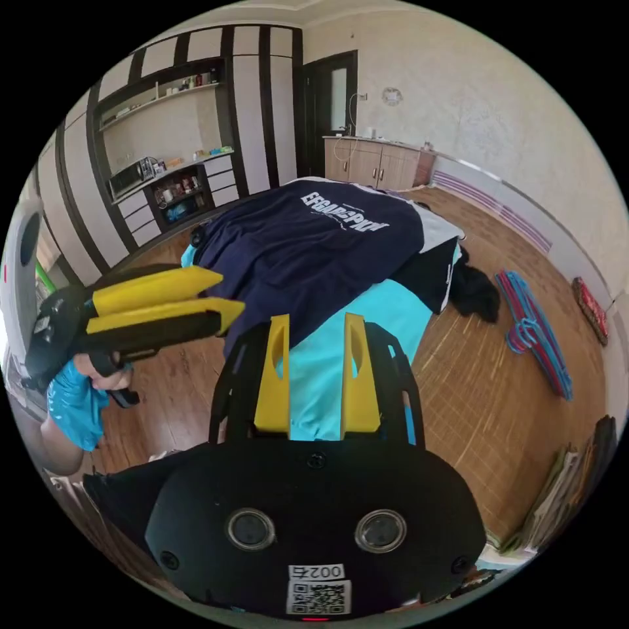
Prompt: What is the range offset of point column 333, row 153 behind point column 411, row 187 (m)? Just the number.
Response: 0.37

Prompt: How far are point column 428, row 170 and point column 446, row 204 from each other (m)? Just the number.
Response: 0.77

Prompt: Camera distance of point column 211, row 208 (m)? Just the number.
Response: 2.46

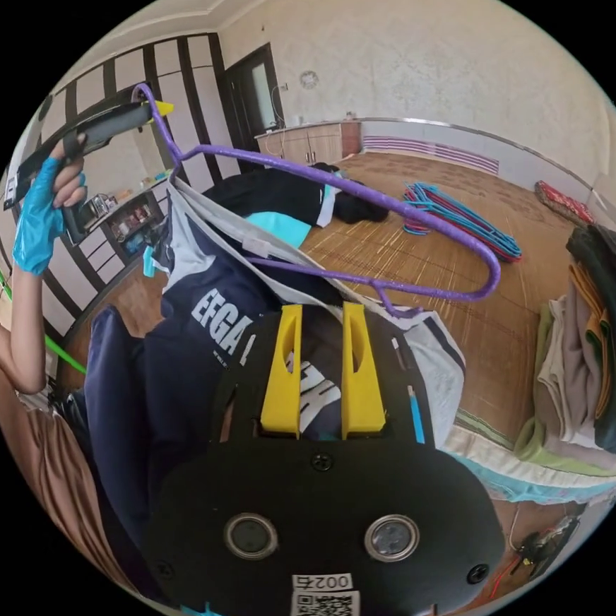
Prompt: What is the range offset of point column 201, row 182 behind point column 390, row 265 (m)? Just the number.
Response: 2.37

Prompt: How far are point column 356, row 143 and point column 390, row 265 from each other (m)? Just the number.
Response: 2.36

Prompt: Camera distance of point column 162, row 182 (m)? Just the number.
Response: 2.33

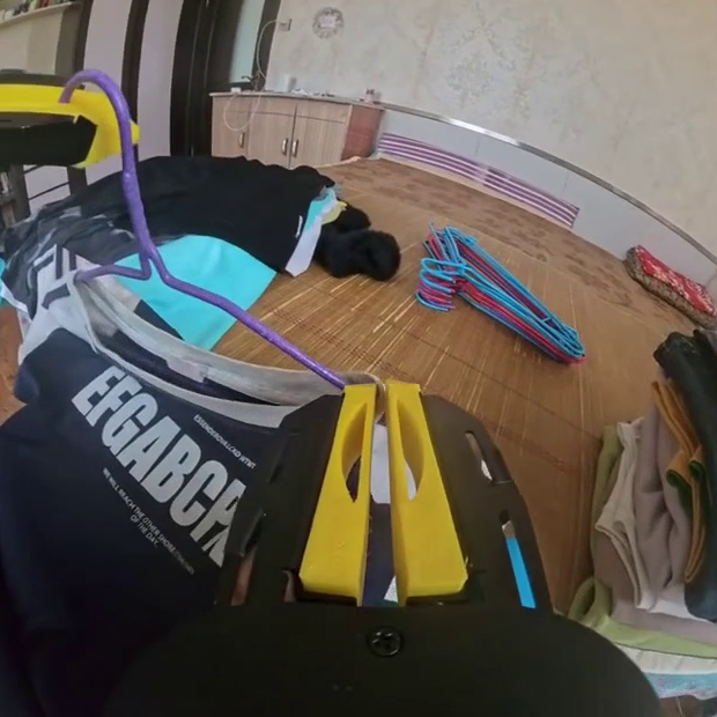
Prompt: What is the range offset of point column 379, row 105 behind point column 459, row 229 (m)? Just the number.
Response: 0.88

Prompt: How far are point column 459, row 229 and point column 658, row 544 from each other (m)? Just the number.
Response: 1.23

Prompt: Camera distance of point column 632, row 492 (m)? Just the number.
Response: 0.32

